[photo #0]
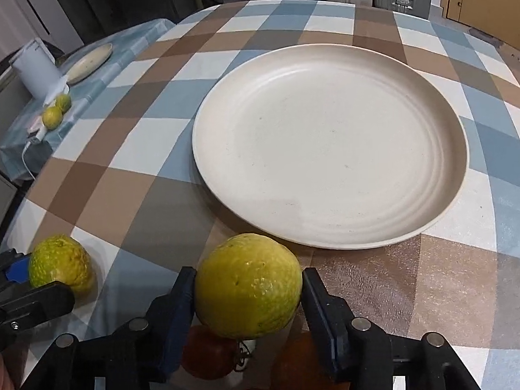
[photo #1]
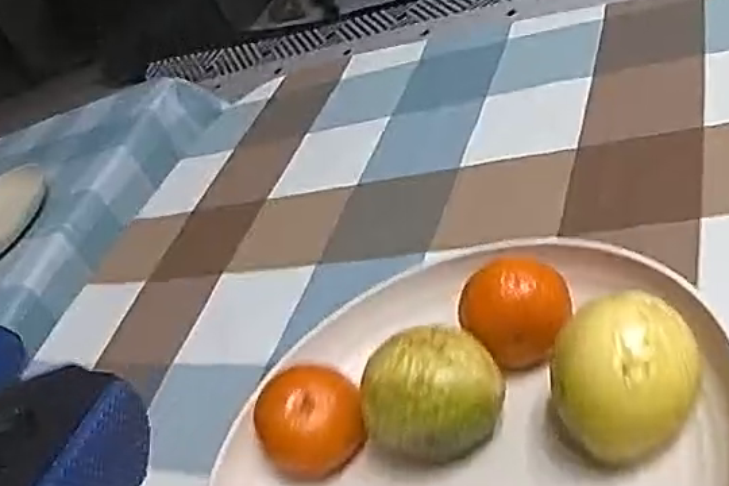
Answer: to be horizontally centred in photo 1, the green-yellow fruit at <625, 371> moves left.
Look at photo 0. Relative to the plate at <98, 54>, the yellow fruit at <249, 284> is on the right in the image.
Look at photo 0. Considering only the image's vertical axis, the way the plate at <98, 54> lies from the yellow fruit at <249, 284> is up.
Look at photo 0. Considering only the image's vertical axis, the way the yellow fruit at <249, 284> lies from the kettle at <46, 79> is down.
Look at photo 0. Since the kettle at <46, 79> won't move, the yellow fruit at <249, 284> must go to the left in the image to meet it.
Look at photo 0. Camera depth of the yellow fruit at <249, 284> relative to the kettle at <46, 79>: closer.
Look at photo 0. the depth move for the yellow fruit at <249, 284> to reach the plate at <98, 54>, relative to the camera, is farther
